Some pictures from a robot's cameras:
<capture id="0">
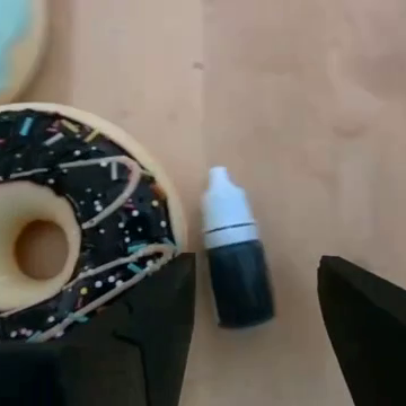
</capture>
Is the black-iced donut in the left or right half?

Left

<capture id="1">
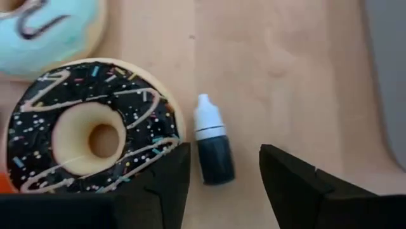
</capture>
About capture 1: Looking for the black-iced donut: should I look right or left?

Left

